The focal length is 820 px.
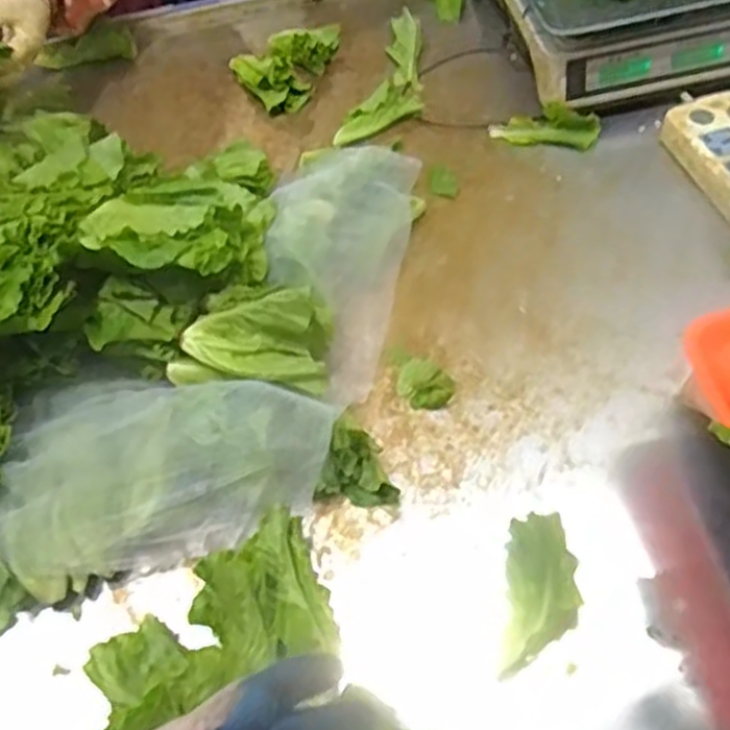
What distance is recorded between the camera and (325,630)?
0.56 m

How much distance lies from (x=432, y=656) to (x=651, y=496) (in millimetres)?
206

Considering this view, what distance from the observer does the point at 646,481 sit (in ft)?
2.07

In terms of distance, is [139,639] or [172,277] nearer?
[139,639]

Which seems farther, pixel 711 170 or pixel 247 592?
pixel 711 170

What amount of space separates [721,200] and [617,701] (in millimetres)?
458

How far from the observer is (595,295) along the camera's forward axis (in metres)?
0.73

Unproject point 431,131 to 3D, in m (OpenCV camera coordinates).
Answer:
(0.070, -0.247, 0.870)

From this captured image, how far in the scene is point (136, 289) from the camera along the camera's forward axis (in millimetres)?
655

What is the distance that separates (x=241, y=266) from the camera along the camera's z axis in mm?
688

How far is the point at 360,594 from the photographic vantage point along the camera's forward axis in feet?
1.96

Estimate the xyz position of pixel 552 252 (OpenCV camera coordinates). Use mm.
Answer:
(174, -105, 766)

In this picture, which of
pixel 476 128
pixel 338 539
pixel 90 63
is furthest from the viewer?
pixel 90 63

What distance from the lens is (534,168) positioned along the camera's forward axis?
0.83 m

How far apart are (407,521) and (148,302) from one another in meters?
0.27

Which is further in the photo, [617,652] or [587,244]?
[587,244]

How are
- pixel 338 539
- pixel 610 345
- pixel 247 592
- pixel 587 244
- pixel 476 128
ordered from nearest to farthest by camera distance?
pixel 247 592
pixel 338 539
pixel 610 345
pixel 587 244
pixel 476 128

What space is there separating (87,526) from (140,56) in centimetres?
65.9

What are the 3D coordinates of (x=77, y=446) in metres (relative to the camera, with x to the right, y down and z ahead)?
(-0.217, 0.062, 0.620)

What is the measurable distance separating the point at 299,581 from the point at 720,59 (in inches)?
26.08

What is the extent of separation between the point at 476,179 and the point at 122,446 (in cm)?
43.8

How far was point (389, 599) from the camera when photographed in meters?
0.60

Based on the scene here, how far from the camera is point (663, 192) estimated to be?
79.6 cm
